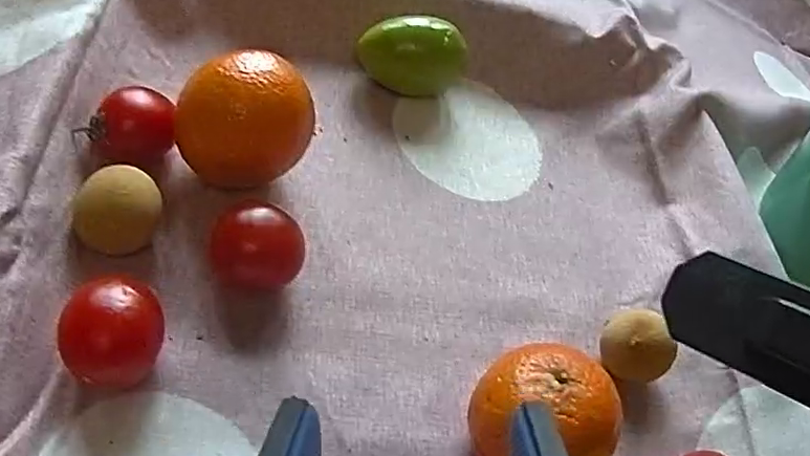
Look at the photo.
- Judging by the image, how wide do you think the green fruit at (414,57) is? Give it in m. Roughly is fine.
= 0.05
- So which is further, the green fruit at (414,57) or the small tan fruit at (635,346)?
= green fruit
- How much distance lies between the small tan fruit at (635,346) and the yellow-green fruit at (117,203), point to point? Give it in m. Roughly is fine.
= 0.17
